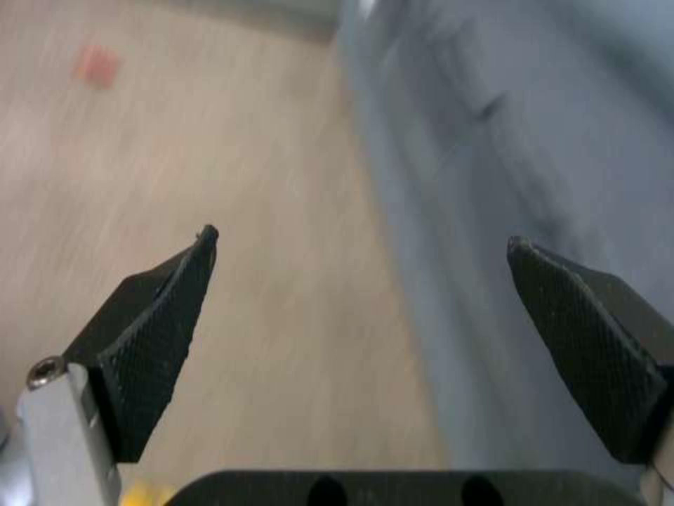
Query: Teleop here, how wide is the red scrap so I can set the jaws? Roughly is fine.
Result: Approximately 7 centimeters
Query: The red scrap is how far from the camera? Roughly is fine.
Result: Approximately 56 centimeters
